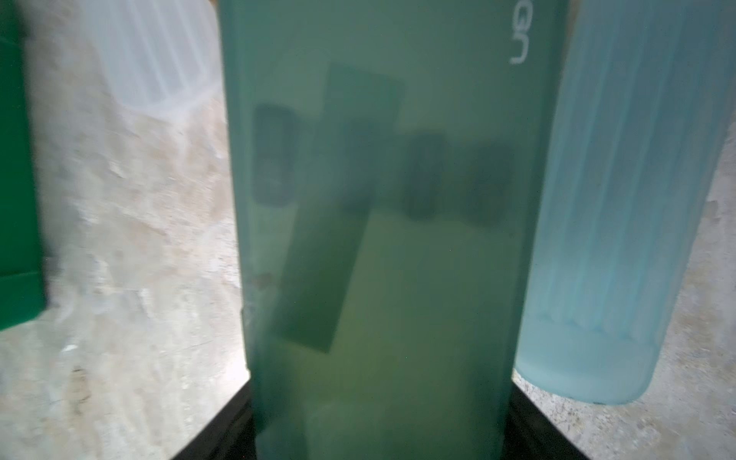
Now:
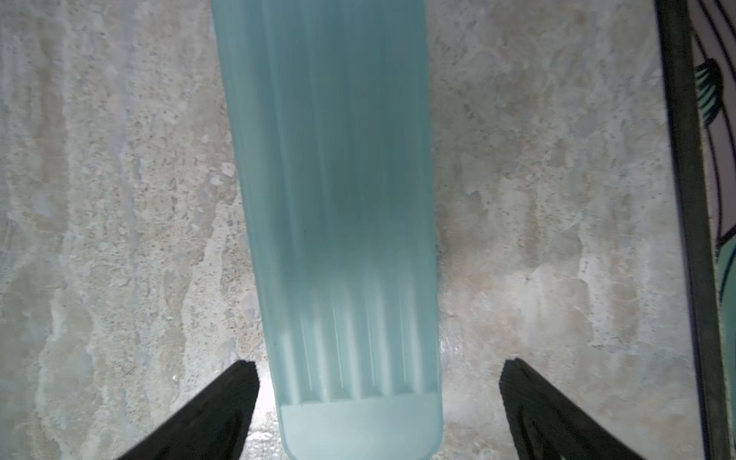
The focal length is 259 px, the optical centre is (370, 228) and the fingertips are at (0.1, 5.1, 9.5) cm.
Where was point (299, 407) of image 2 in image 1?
[536, 319]
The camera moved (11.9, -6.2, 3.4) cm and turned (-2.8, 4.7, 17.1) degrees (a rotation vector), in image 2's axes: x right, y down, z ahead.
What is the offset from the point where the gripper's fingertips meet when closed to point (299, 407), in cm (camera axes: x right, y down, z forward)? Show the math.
Match in image 1: (536, 319)
Lens distortion: small
Without the rotation = (536, 319) rotated by (2.8, -4.7, -17.1) degrees = (522, 255)
Parallax in x = 522 - 299 = 223 px
Pixels from centre = 522 - 370 = 152 px
Depth = (focal length · move right - pixels from centre · move ahead) / parallax = (259 · 11.9 - 152 · 3.4) / 223 = (3082.1 - 516.8) / 223 = 2565.3 / 223 = 11.5 cm
Right of the camera ≈ -3.2 cm
Down from the camera ≈ 7.5 cm
From the fingertips = (right, down, depth) - fingertips = (-3.2, 7.5, 11.5) - (0.1, 5.1, 9.5) = (-3.3, 2.4, 2.0) cm
Between the fingers? no
